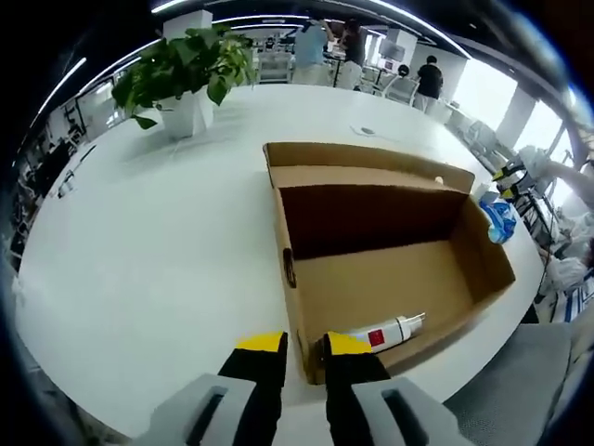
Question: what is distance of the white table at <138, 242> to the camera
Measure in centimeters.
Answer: Depth: 21.4 centimeters.

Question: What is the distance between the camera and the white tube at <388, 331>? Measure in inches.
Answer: I'd estimate 6.4 inches.

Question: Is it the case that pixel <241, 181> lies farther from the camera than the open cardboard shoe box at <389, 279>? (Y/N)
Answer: Y

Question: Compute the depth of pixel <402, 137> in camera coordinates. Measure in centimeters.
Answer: Its depth is about 48.7 centimeters.

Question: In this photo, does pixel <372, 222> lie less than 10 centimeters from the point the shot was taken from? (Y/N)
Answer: N

